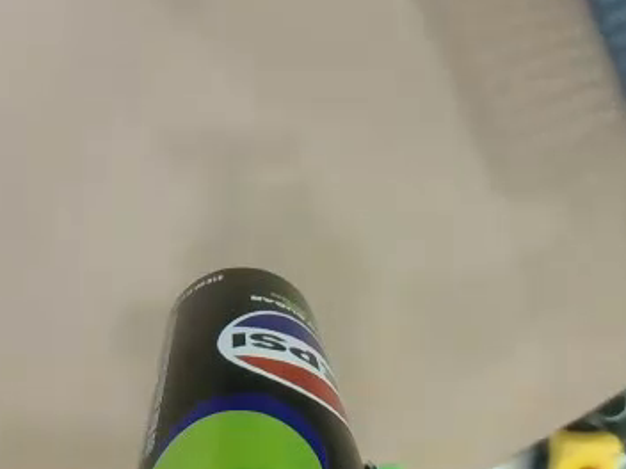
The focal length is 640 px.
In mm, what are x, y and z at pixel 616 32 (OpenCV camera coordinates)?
(237, -162, 451)

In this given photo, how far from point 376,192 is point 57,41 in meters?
0.235

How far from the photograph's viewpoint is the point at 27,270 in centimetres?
38.8

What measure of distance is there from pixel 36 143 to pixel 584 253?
1.309ft

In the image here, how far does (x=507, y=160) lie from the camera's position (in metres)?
0.451

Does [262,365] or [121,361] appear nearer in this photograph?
[262,365]

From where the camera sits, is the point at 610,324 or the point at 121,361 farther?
the point at 610,324

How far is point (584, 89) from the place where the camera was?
46.4 centimetres

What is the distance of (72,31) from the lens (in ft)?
1.287

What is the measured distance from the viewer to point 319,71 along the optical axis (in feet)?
1.391

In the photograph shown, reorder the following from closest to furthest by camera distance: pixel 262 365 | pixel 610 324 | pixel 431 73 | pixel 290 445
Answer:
pixel 290 445 → pixel 262 365 → pixel 431 73 → pixel 610 324

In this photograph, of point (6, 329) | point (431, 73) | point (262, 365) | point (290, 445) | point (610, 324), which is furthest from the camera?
point (610, 324)

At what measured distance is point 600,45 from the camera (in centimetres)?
46.7

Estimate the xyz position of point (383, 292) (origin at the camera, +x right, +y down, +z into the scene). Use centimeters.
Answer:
(4.8, 3.8, 43.5)

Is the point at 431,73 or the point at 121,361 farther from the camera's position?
the point at 431,73

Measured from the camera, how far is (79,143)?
0.394 m

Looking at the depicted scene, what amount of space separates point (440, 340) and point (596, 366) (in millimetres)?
142

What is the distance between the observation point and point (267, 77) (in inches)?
16.43

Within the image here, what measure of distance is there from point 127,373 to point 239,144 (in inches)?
6.60

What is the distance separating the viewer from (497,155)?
17.69 inches

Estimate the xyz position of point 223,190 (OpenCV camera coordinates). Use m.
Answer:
(-0.057, -0.029, 0.413)

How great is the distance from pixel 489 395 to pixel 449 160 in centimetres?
17.2

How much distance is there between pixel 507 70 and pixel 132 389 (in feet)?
1.142
